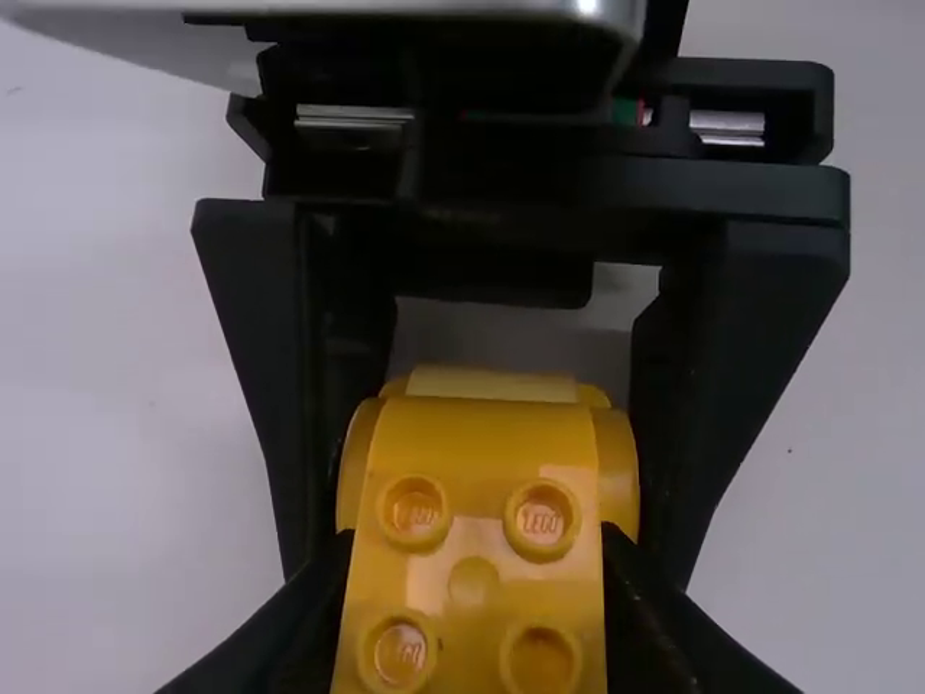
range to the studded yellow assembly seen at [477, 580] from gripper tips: 1.7 cm
